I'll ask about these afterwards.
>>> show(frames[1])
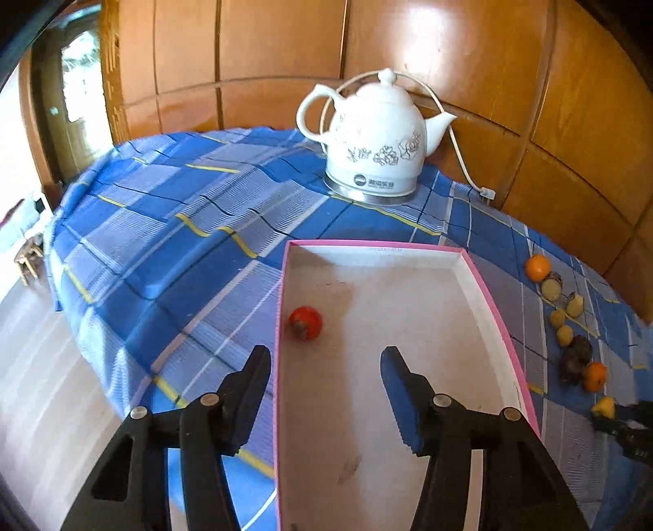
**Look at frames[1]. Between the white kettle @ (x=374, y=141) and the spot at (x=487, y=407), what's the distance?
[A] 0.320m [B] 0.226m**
[A] 0.320m

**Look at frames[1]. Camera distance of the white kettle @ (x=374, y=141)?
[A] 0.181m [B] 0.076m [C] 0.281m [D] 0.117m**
[C] 0.281m

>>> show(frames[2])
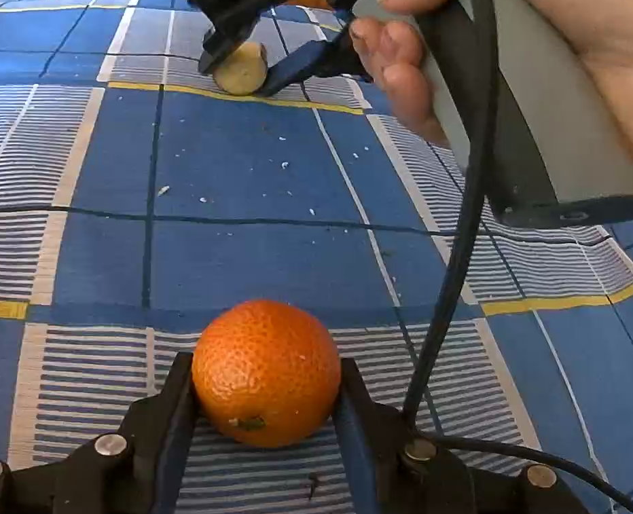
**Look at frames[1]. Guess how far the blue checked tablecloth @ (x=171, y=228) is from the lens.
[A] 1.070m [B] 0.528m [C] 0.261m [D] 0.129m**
[C] 0.261m

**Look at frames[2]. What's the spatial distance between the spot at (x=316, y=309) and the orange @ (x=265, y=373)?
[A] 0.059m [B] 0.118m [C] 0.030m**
[A] 0.059m

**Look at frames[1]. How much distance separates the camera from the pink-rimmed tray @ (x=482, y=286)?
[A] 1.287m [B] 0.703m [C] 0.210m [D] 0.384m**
[C] 0.210m

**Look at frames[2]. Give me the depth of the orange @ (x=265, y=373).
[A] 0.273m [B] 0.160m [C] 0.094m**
[C] 0.094m

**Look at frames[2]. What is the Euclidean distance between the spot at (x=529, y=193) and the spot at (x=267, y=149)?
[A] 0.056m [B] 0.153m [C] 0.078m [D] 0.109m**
[B] 0.153m

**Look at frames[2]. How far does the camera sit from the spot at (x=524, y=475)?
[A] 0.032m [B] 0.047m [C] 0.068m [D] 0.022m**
[C] 0.068m

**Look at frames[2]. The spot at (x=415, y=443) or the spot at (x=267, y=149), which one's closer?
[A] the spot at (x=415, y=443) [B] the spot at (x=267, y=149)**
[A] the spot at (x=415, y=443)

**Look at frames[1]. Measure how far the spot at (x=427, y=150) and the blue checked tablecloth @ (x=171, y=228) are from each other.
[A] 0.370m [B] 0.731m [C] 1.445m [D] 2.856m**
[A] 0.370m

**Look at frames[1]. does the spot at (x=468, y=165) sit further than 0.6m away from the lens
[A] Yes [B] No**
[B] No

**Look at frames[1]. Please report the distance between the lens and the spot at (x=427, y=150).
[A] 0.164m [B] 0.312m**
[B] 0.312m

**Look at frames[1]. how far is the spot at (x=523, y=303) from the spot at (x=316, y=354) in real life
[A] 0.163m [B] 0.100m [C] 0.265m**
[C] 0.265m

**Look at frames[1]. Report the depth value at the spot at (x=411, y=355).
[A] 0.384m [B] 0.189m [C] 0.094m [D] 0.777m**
[B] 0.189m

